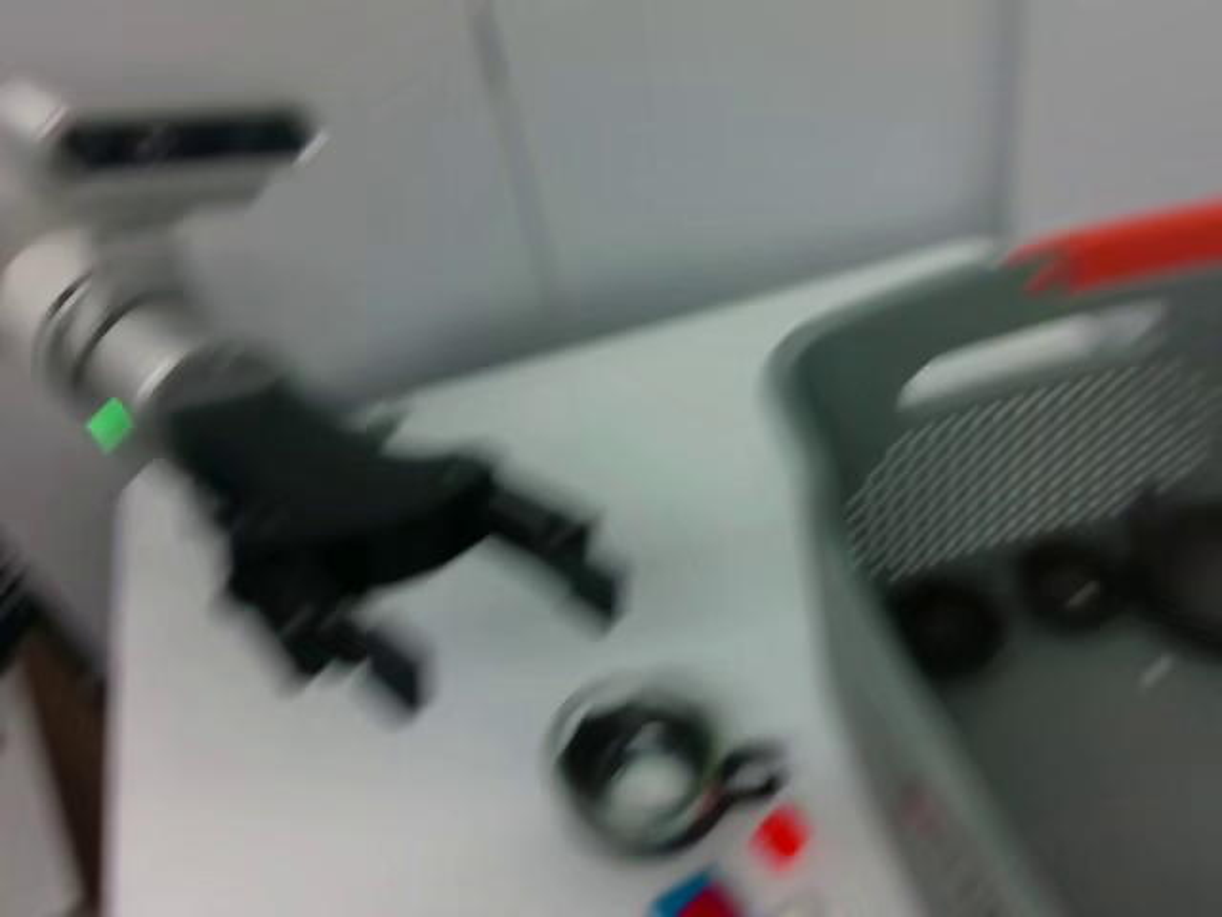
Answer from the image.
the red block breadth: 23 millimeters
